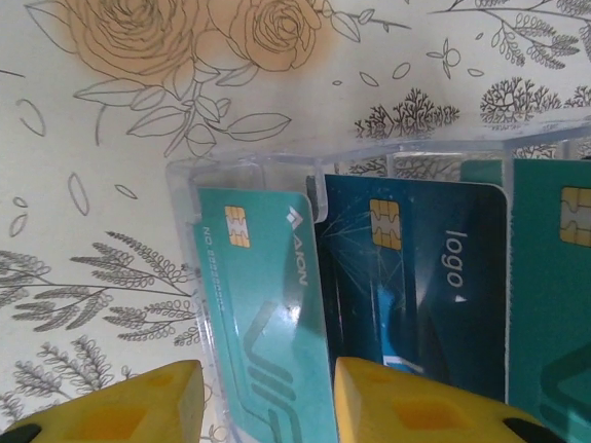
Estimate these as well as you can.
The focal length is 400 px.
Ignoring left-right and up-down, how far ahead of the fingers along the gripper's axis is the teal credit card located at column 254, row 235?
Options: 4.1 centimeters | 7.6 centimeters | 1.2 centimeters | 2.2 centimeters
2.2 centimeters
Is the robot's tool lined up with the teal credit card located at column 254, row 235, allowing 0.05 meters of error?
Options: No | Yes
Yes
